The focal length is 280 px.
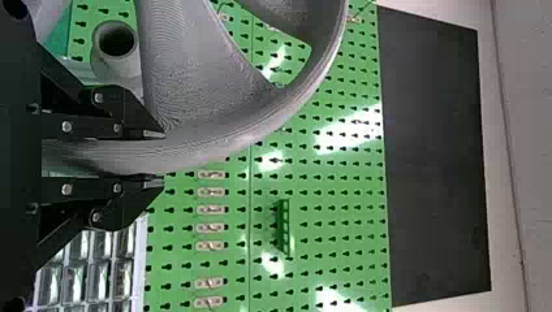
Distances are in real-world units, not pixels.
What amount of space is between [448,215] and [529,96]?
756 mm

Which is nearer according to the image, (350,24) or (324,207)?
(324,207)

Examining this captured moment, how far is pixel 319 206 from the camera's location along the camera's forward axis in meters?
0.921

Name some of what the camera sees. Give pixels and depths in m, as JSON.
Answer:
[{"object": "gray round tube", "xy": [117, 44], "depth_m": 0.271}]

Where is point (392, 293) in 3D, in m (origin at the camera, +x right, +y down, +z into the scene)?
(0.438, 0.513, 1.062)

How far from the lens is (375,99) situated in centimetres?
104.8

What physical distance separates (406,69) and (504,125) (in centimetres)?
67.6

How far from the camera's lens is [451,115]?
4.143ft

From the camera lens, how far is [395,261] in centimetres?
107.9

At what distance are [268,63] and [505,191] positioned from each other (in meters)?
1.313

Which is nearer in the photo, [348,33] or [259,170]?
[259,170]

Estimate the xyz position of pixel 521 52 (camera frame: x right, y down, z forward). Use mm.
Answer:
(1221, -532, 1392)

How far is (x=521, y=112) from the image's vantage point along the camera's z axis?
1.377 meters

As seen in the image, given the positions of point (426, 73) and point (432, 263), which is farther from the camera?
point (426, 73)

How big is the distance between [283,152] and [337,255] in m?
0.379

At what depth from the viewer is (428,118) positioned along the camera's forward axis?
1214 mm

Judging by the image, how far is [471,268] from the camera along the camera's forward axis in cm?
120.7

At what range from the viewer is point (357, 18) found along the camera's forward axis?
1062 millimetres
